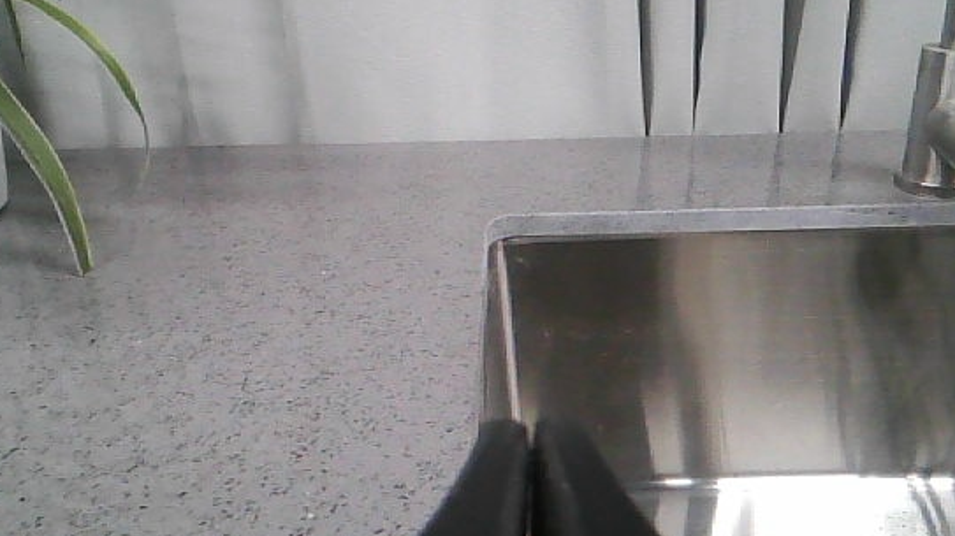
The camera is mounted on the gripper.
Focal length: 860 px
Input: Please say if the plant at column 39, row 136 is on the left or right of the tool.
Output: Left.
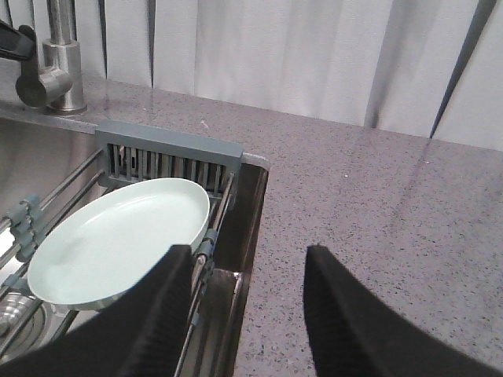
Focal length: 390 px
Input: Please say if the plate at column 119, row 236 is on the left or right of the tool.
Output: Left.
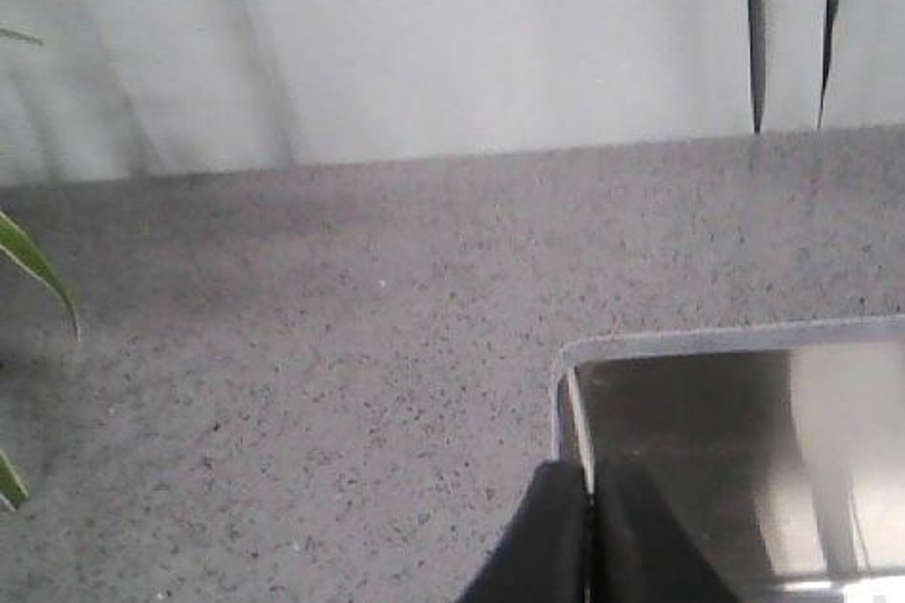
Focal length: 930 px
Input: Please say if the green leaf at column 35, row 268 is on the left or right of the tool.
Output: Left.
